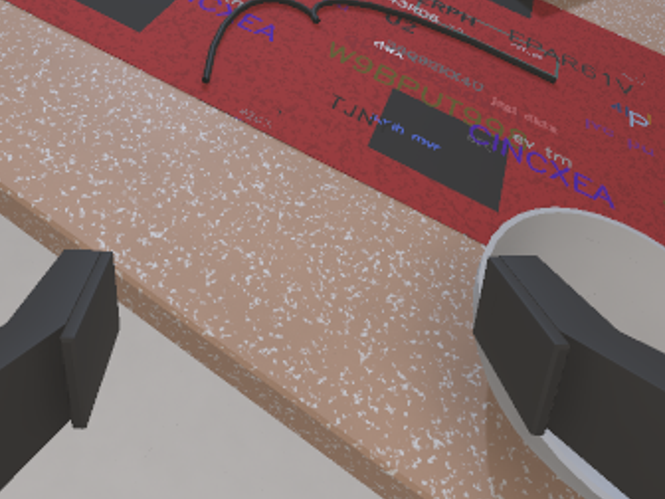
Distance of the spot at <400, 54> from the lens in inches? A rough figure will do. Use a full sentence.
The distance between the camera and the spot at <400, 54> comes out to 16 inches.

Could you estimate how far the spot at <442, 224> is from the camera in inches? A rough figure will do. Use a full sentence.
The image puts the spot at <442, 224> at a depth of 13 inches.

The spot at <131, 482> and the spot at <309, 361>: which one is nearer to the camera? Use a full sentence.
Comparing the spot at <131, 482> with the spot at <309, 361>, the nearer to the camera is the spot at <309, 361>.

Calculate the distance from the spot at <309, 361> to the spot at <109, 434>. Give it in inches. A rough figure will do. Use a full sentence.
The vector from the spot at <309, 361> to the spot at <109, 434> has a length of 30 inches.

